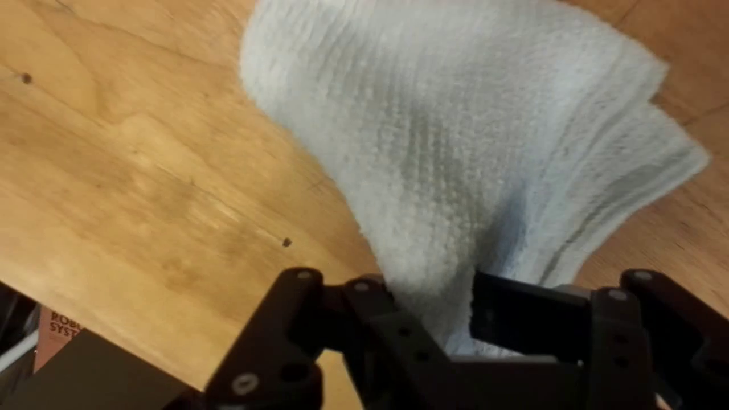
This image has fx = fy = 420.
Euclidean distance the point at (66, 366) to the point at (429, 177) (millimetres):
753
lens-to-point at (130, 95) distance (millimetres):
220
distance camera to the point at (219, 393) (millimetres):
82
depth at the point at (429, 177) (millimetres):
136
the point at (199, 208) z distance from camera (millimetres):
245
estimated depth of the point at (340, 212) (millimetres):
235
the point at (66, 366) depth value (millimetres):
651
